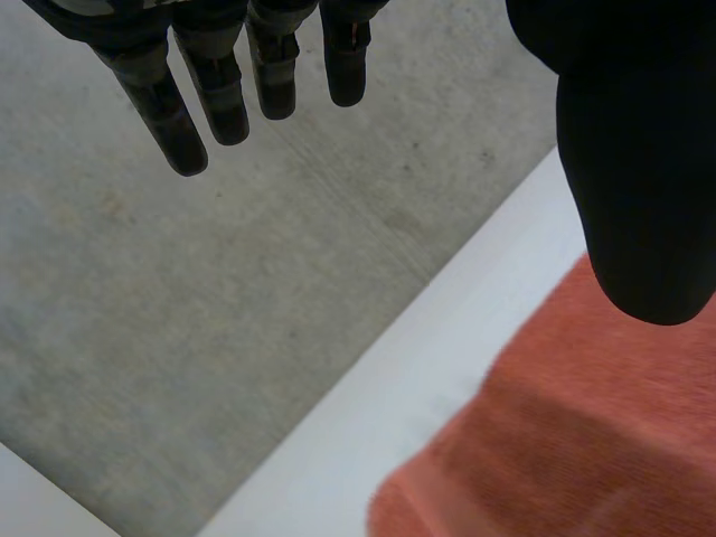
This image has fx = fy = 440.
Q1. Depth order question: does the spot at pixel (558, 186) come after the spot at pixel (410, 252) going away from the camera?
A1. no

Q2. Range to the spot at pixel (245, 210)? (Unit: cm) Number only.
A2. 64.1

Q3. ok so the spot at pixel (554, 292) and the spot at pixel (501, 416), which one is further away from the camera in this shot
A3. spot at pixel (554, 292)

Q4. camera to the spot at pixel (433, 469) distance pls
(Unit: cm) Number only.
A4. 31.4

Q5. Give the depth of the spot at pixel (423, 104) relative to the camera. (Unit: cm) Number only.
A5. 69.4

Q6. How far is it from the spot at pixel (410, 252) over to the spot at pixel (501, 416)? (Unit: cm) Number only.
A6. 41.1

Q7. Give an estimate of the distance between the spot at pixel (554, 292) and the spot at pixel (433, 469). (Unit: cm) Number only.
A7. 17.9

